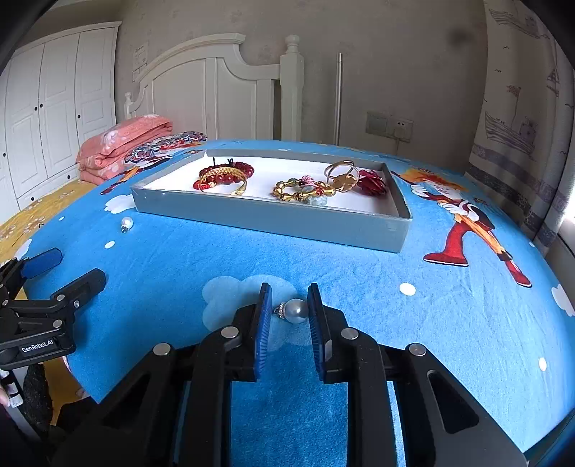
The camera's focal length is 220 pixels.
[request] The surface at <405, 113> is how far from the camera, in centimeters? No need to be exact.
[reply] ~64 cm
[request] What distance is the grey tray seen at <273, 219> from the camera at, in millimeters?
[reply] ~181 mm
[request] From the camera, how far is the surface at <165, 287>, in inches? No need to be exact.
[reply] ~5 in
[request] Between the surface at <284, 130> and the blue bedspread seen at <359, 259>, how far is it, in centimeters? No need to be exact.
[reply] ~80 cm
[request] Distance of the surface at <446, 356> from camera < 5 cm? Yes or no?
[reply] no
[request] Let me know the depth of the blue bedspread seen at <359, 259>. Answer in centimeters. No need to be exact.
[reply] ~17 cm
